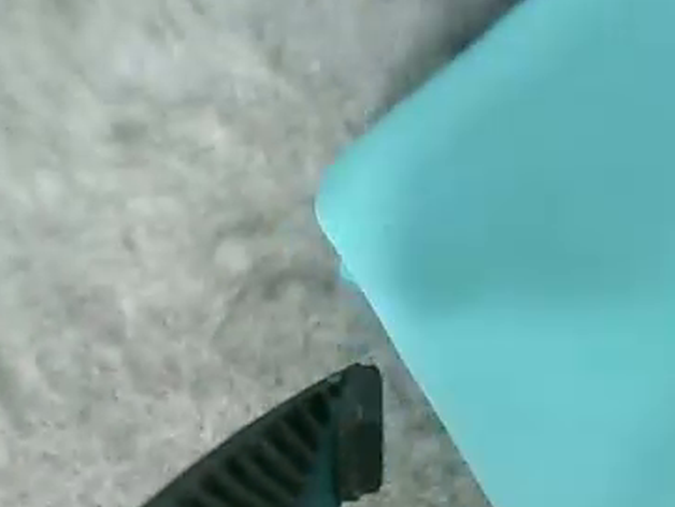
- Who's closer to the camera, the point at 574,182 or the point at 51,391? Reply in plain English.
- The point at 574,182 is closer to the camera.
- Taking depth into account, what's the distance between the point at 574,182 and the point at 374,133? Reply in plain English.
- Straight line: 3.4 cm.
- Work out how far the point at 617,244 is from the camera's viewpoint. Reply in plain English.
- I'd estimate 14.1 cm.
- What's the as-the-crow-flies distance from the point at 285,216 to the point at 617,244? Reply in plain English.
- Best guess: 6.9 cm.
